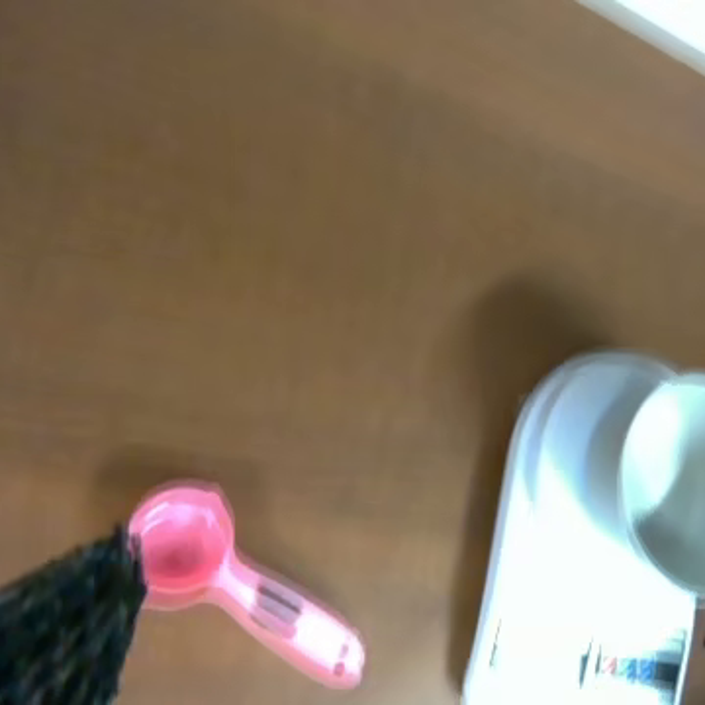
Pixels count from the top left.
1. How far should you strafe to line up with the small white digital scale at pixel (584, 619)? [inches] Reply in plain English.
Just about 3.4 inches to the right.
2. What vertical offset, in the gripper frame, lies between the small white digital scale at pixel (584, 619) and the gripper's approach axis? [inches] Reply in plain English.
Estimate: 9.2 inches down.
3. What's the distance to the small white digital scale at pixel (584, 619) from the camera position? [inches] Reply in plain English.
14.7 inches, roughly.
